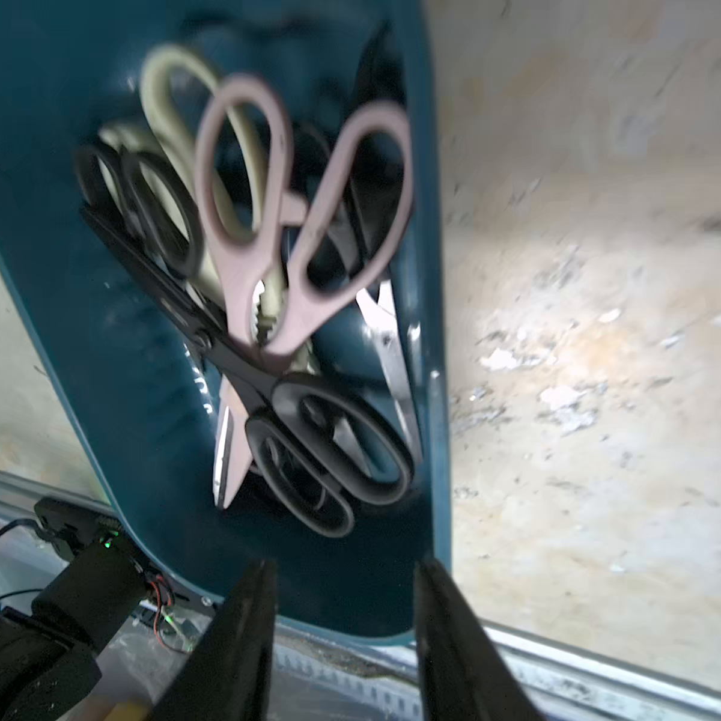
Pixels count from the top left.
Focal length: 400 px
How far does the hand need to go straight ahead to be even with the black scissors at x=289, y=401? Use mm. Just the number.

75

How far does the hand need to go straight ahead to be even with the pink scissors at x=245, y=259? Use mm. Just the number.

79

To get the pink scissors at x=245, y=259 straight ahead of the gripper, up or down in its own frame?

up

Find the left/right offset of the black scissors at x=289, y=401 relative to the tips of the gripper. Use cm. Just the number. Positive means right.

-1.6

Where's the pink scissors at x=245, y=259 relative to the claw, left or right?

left

